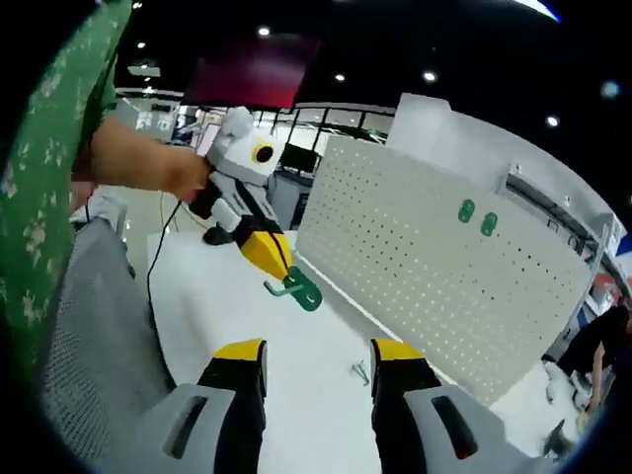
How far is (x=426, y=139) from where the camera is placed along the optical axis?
2.234 metres

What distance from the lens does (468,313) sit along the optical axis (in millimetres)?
312

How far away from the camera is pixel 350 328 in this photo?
0.416 meters

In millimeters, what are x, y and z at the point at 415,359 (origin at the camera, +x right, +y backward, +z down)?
(41, -72, 50)

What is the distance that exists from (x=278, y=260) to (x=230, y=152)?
0.401 feet

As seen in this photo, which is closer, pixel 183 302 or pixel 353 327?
pixel 183 302

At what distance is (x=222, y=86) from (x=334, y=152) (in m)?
0.547

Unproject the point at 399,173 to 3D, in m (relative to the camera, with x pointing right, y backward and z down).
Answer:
(0.170, -0.403, -0.150)

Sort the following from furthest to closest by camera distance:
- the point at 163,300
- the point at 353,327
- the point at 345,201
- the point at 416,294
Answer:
the point at 345,201 > the point at 353,327 > the point at 416,294 > the point at 163,300

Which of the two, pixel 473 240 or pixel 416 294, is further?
pixel 416 294

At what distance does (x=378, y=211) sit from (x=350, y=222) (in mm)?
82

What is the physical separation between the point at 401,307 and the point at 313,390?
0.850 feet

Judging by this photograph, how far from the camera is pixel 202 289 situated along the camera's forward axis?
360 millimetres

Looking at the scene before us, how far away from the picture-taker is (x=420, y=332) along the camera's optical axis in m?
0.383

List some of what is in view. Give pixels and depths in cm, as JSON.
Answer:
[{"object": "pegboard", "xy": [434, 287], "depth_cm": 36.4}]

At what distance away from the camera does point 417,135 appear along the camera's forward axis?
7.521 ft

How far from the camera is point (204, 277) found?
15.44 inches

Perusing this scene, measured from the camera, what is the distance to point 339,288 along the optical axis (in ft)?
1.757
